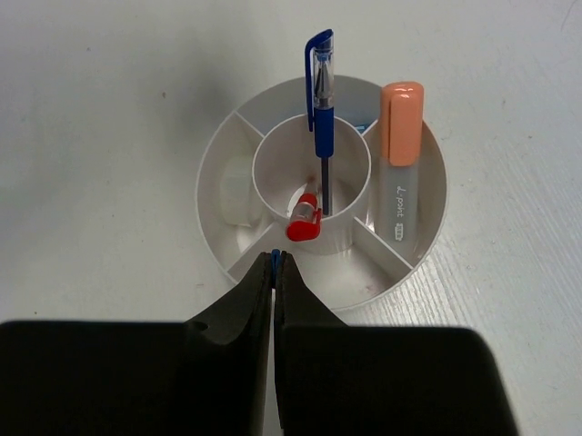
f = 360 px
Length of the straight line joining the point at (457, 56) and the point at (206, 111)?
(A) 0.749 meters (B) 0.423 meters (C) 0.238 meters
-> (C) 0.238 meters
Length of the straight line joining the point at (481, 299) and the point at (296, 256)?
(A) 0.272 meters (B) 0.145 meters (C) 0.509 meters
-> (B) 0.145 meters
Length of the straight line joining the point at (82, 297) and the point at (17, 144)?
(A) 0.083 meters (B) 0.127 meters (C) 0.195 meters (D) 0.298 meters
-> (C) 0.195 meters
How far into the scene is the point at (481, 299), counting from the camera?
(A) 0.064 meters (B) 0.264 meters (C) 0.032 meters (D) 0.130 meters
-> (B) 0.264 meters
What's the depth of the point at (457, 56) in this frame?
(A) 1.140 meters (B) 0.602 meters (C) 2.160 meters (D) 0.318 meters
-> (D) 0.318 meters
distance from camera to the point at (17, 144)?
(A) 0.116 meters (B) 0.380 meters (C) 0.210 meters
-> (B) 0.380 meters
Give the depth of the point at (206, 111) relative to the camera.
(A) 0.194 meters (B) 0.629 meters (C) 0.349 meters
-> (C) 0.349 meters
